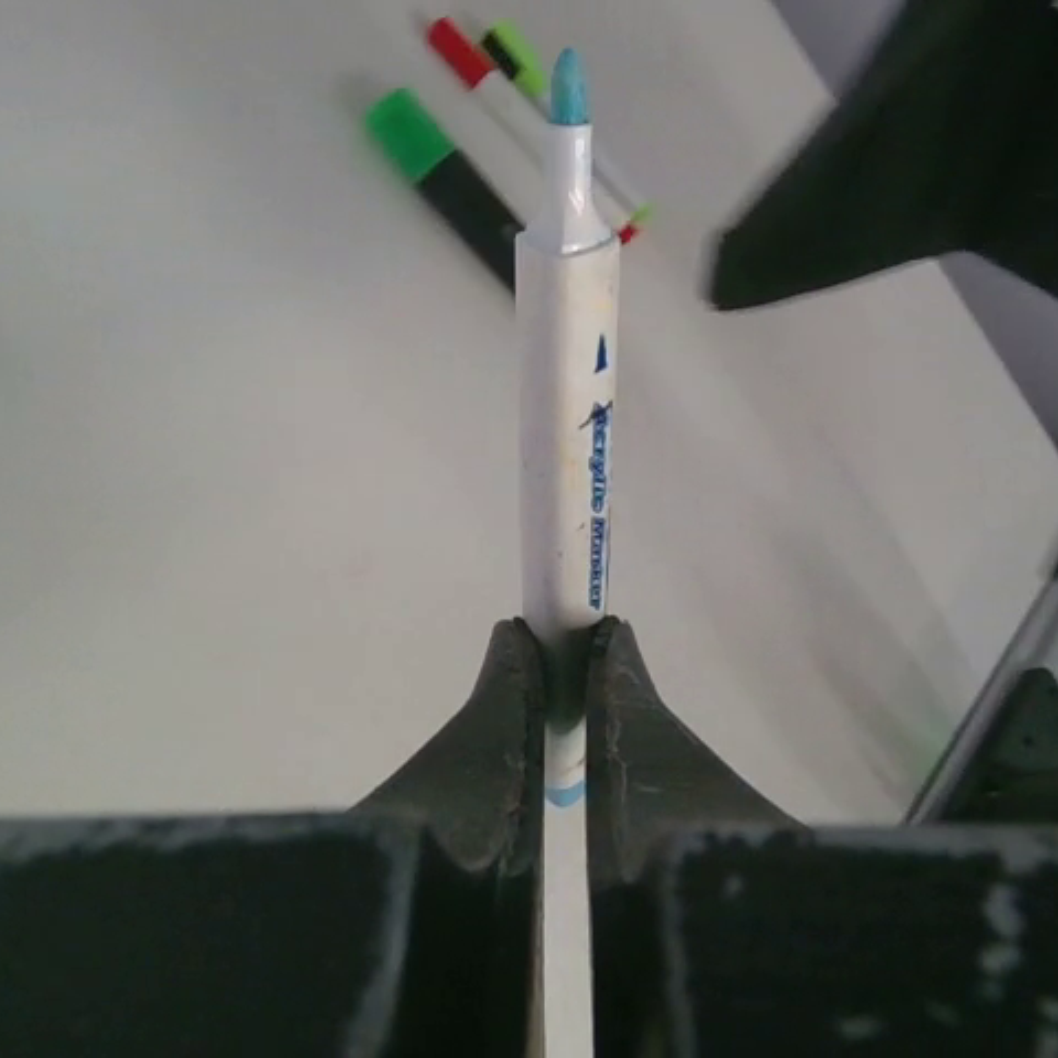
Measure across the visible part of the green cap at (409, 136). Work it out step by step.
Actual span ≈ 3.3 cm
Edge pixels: (380, 99), (433, 167)
Apparent span = √((433 - 380)² + (167 - 99)²) = 86 px
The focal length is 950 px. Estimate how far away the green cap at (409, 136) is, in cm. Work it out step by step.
Distance from the camera = focal length · actual span / apparent span = 950 · 3.3 / 86 = 36.5 cm
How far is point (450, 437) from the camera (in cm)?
35.4
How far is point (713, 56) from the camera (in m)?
0.52
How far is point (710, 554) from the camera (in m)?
0.41
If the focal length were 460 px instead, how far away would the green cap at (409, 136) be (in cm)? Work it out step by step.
Distance from the camera = focal length · actual span / apparent span = 460 · 3.3 / 86 = 17.7 cm
